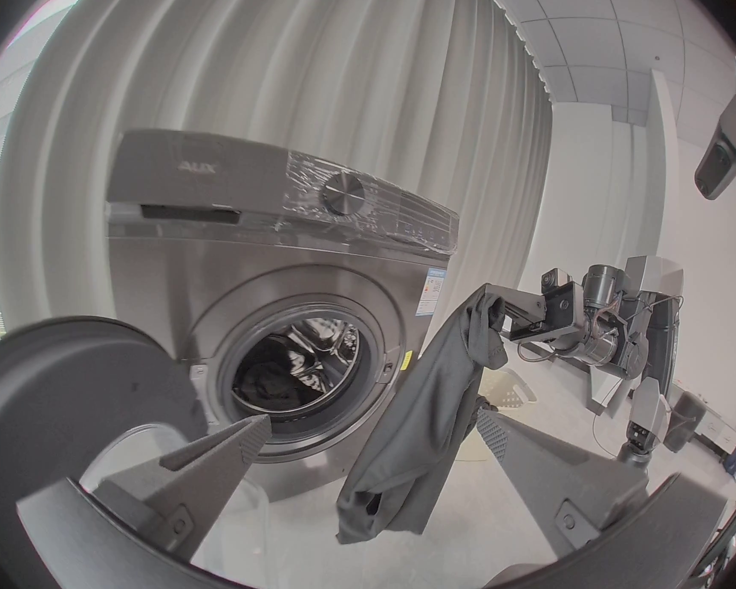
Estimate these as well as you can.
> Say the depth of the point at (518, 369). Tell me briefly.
Along the camera's viewing axis, the point at (518, 369) is 1.622 metres out.
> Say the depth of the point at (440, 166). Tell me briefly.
Along the camera's viewing axis, the point at (440, 166) is 0.961 metres out.
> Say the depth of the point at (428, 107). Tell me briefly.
Along the camera's viewing axis, the point at (428, 107) is 0.765 metres out.
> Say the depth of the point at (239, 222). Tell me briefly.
Along the camera's viewing axis, the point at (239, 222) is 0.237 metres out.
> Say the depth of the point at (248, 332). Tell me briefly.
Along the camera's viewing axis, the point at (248, 332) is 0.296 metres out.
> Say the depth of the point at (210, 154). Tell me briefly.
Along the camera's viewing axis, the point at (210, 154) is 0.194 metres out.
